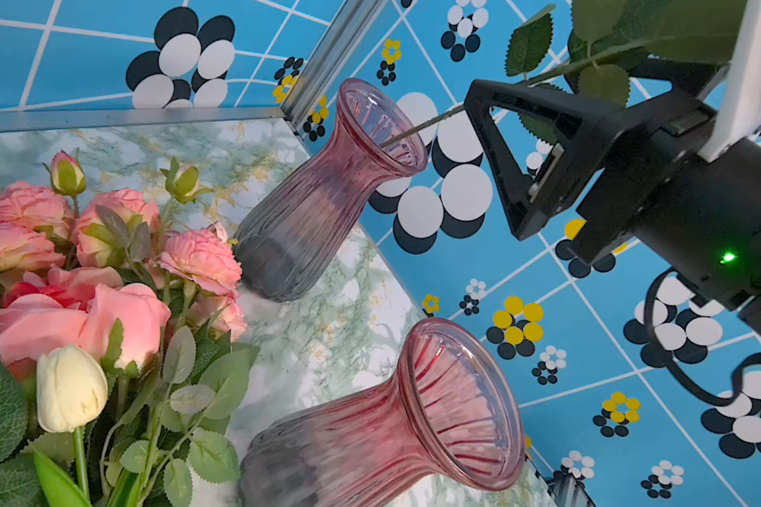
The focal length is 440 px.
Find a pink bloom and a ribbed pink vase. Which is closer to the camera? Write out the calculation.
Pink bloom: at (198, 258), depth: about 34.4 cm
Ribbed pink vase: at (290, 233), depth: about 44.7 cm
Depths: 34.4 < 44.7
Closer to the camera: pink bloom
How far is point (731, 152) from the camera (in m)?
0.189
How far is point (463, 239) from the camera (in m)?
0.688
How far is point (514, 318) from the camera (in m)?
0.679
